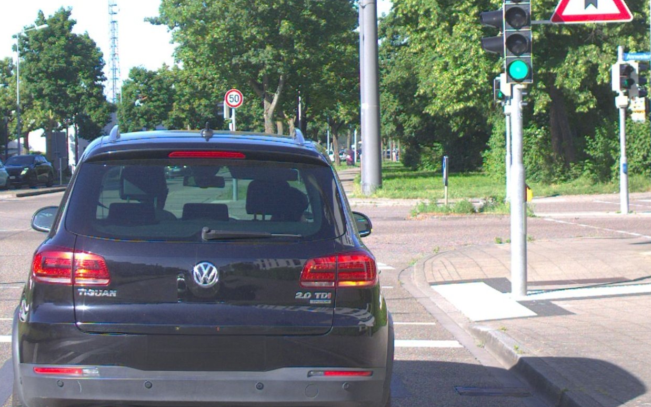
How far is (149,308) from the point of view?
797 cm

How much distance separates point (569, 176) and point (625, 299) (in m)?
33.4

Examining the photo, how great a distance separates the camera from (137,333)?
7.99m

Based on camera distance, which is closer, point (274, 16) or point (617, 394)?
point (617, 394)

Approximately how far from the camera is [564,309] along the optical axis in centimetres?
1717

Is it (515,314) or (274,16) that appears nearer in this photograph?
(515,314)

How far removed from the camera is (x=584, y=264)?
21928 mm

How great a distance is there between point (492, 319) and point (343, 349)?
8806mm

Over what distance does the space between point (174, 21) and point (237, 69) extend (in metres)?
3.64

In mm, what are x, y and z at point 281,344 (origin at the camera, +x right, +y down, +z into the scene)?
(-196, 617, 7969)

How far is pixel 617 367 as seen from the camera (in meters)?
12.2

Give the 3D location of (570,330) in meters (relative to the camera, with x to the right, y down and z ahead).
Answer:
(1.97, 1.02, 14.58)

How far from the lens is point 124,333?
798 centimetres

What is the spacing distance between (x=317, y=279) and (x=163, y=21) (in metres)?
61.5

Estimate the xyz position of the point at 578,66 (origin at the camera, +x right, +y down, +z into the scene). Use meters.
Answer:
(6.74, -3.63, 48.16)

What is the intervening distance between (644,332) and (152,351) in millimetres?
7277

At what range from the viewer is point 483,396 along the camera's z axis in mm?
11958

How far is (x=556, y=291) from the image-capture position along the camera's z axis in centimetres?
1913

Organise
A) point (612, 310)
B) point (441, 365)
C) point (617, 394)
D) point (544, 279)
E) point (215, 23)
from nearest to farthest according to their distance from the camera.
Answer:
point (617, 394) < point (441, 365) < point (612, 310) < point (544, 279) < point (215, 23)

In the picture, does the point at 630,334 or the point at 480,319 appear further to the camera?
the point at 480,319

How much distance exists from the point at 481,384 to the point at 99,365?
5.08m

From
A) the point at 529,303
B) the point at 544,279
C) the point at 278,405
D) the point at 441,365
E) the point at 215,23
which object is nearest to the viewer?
the point at 278,405

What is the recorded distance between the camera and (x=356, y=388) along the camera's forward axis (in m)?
8.08
